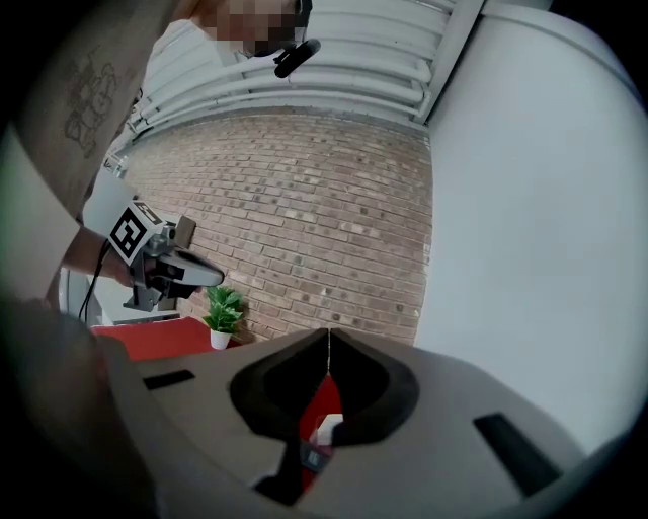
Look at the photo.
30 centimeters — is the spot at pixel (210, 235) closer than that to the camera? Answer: nope
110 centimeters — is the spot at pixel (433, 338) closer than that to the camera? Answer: yep
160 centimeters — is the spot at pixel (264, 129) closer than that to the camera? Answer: yep
